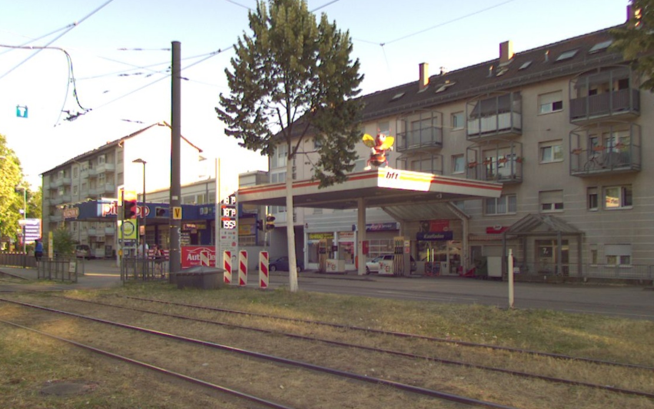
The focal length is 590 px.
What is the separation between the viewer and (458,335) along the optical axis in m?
9.58

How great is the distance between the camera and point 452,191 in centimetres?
3294

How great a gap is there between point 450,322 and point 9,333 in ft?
24.9

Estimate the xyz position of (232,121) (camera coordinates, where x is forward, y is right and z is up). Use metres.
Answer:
(15.46, -2.53, 2.12)

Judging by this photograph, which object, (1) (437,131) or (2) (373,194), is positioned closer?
(2) (373,194)

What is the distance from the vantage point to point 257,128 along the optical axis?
571 inches

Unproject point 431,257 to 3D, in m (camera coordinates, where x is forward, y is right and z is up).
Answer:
(43.39, 7.42, -3.79)

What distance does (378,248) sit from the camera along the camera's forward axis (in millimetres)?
46657

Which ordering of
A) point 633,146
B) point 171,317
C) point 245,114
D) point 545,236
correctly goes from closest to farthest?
point 171,317
point 245,114
point 633,146
point 545,236

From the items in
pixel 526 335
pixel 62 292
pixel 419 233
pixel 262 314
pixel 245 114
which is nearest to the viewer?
pixel 526 335

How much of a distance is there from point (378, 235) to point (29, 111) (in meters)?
32.9

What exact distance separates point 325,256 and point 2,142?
55.3 m

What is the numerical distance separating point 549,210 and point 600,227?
3237 mm

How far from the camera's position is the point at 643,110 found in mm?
33722

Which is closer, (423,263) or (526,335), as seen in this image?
(526,335)

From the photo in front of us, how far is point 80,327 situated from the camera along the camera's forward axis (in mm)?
10190

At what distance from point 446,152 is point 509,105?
18.6ft

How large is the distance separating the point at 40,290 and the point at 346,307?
38.9 feet

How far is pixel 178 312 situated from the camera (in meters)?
12.9

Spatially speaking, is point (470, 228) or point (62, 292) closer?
point (62, 292)

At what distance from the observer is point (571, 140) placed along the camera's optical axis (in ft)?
119

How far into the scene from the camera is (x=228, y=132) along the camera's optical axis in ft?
51.3

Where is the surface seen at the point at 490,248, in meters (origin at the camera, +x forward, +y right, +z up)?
(39.69, 10.52, -2.82)
